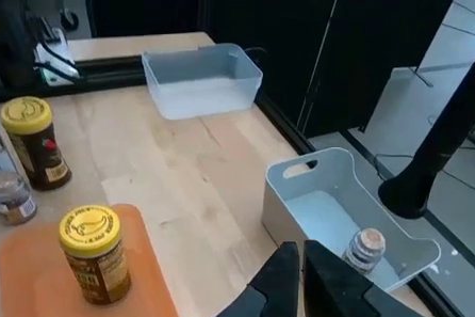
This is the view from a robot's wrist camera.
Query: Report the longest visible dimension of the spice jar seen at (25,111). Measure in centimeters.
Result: 11.4
